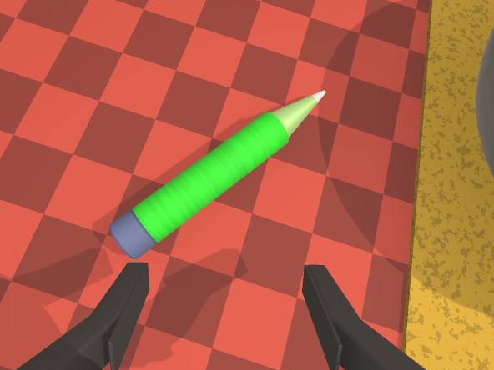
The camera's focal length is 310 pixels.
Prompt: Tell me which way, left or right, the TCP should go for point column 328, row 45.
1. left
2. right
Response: 2

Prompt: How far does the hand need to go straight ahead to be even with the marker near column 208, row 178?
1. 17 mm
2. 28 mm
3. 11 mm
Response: 2

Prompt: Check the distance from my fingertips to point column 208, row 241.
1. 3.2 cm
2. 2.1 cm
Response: 1

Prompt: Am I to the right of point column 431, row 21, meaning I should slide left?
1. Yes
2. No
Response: 2

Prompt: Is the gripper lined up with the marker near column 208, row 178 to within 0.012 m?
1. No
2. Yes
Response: 1

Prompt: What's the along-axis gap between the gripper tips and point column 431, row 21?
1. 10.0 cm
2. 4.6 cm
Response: 1

